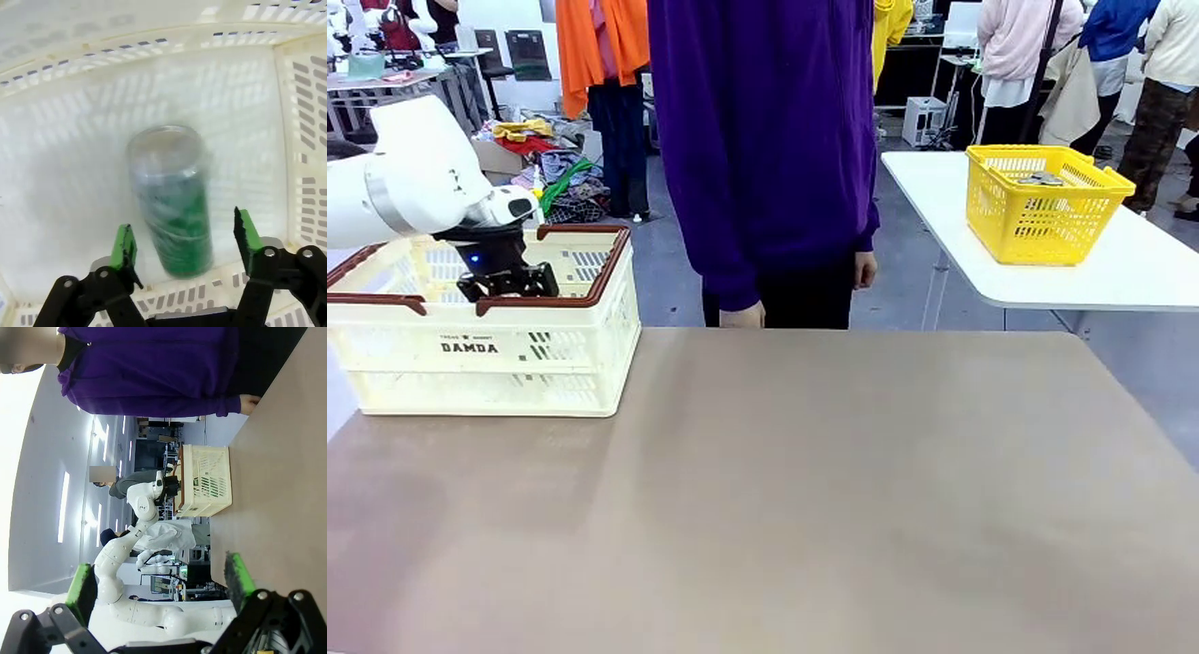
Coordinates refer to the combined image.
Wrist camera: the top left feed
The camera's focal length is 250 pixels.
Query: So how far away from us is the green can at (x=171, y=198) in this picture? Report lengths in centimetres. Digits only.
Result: 19.3
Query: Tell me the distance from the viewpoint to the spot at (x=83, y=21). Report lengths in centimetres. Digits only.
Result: 8.0
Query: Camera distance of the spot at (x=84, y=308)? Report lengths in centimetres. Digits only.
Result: 8.8
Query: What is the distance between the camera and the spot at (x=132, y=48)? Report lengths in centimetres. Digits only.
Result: 15.0
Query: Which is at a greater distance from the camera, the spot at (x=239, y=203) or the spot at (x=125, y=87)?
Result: spot at (x=239, y=203)
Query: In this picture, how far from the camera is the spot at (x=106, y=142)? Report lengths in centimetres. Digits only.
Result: 21.6
